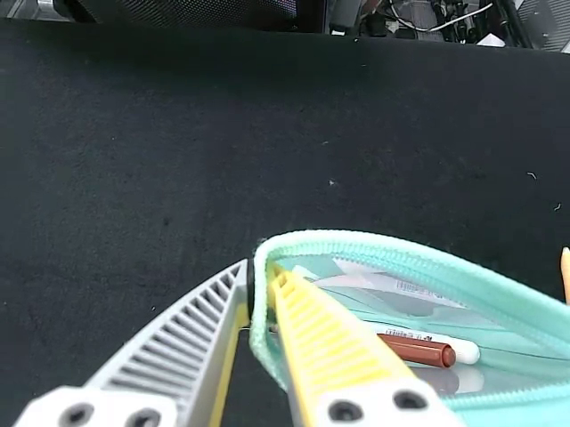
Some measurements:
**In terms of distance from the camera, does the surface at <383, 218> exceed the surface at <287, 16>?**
no

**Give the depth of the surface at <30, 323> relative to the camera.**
roughly 0.270 m

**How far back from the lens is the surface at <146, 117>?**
roughly 0.313 m

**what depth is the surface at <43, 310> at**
roughly 0.272 m

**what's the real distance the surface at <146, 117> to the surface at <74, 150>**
roughly 0.058 m

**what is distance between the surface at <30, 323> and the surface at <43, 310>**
roughly 0.011 m

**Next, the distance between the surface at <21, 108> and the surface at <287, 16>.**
roughly 0.238 m

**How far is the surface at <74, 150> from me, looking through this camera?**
roughly 0.305 m

